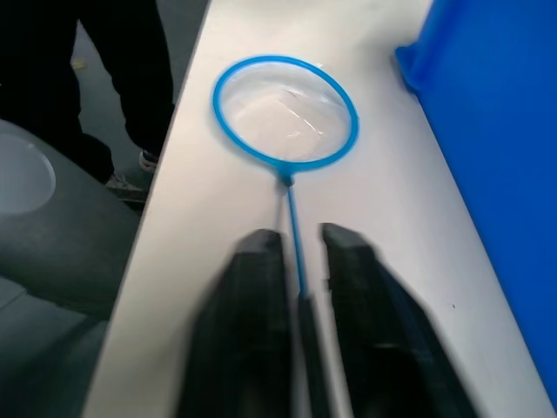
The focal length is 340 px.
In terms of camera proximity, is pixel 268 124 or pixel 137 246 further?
pixel 268 124

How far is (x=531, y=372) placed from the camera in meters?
0.13

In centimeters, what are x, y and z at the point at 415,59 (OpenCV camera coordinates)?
(7.9, -8.4, 19.4)

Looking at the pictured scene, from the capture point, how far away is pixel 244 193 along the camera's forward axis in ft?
0.46

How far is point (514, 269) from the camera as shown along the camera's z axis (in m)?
0.14

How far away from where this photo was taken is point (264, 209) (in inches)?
5.45

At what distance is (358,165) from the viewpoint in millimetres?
166

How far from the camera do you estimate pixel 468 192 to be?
167 millimetres

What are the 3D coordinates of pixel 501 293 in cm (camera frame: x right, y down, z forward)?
(9.7, 3.8, 14.7)

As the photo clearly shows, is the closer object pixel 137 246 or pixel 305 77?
pixel 137 246

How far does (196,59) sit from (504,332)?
19.5 cm

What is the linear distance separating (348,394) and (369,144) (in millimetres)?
132

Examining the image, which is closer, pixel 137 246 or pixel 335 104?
pixel 137 246

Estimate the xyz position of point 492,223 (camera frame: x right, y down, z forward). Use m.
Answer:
(0.096, 0.008, 0.152)

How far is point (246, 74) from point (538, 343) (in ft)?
0.57

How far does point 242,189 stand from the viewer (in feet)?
0.47

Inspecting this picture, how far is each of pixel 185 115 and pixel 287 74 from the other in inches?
2.33

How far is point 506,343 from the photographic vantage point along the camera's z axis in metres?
0.14

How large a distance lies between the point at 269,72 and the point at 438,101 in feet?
0.31

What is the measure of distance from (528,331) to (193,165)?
15.2 centimetres

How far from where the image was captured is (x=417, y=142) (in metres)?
0.18
